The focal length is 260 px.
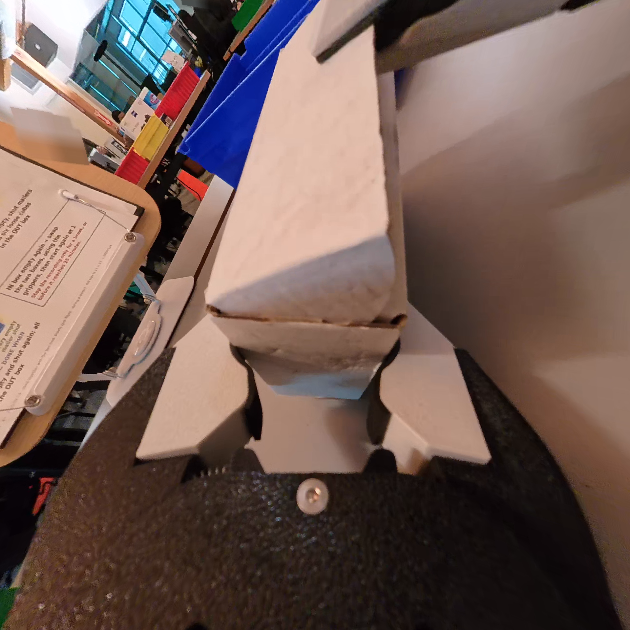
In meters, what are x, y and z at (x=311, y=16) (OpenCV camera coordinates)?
(-0.002, -0.123, 0.109)

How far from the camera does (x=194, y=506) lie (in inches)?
1.91

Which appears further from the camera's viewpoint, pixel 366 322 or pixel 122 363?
pixel 122 363

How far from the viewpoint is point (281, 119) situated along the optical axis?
0.273 ft

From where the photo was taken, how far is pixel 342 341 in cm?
7.5

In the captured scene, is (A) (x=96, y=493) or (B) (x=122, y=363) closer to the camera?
(A) (x=96, y=493)

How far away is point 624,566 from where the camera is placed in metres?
0.079

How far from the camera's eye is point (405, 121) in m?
0.240

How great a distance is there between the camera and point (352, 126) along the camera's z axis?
6.3cm

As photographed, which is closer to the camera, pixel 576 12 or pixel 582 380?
pixel 582 380

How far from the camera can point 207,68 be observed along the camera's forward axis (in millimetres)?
2936

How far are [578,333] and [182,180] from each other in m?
3.776

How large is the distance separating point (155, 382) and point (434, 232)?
0.564ft

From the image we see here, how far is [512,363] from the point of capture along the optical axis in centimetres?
11.7

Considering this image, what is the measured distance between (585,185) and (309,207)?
0.153 metres

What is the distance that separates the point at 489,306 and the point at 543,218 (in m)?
0.053

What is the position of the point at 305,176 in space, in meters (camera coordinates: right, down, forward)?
(-0.002, -0.034, 0.064)

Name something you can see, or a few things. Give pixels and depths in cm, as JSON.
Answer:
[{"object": "wooden table", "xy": [150, 218], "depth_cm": 33.9}]
